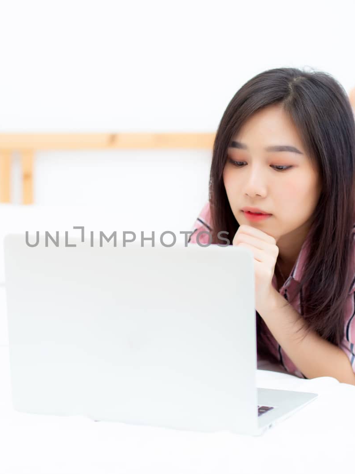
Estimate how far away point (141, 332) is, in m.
2.19
